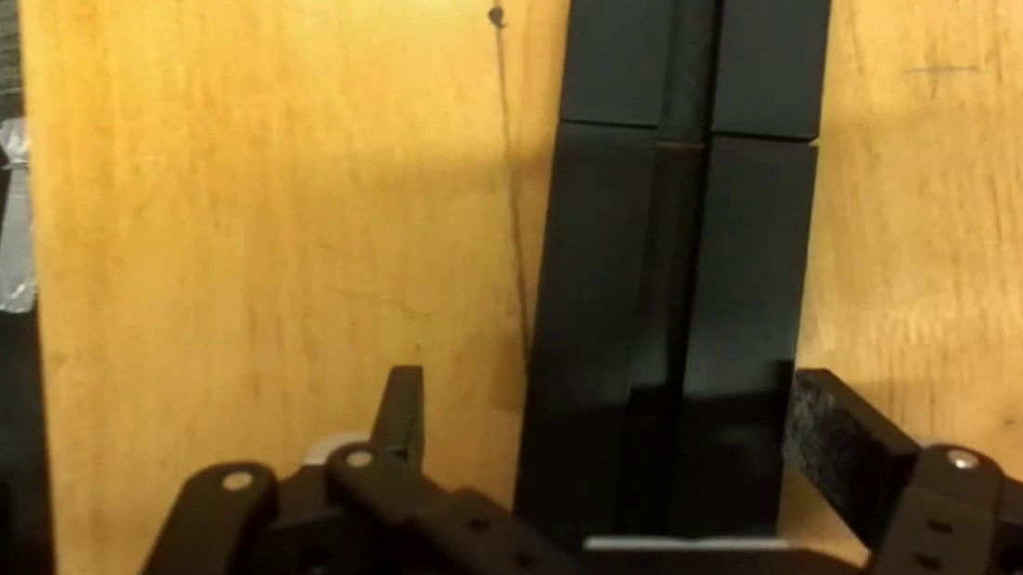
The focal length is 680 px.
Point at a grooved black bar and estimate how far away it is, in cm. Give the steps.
Position in the image: (619, 18)
Edges: (569, 33), (667, 42)
Size in the image = √((667 - 569)² + (42 - 33)²) = 98 px
Actual size ≈ 2.6 cm
Distance = focal length × actual size / size in the image = 680 × 2.6 / 98 = 18.0 cm
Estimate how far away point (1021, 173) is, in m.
0.174
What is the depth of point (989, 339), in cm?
17.4
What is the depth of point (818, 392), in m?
0.148
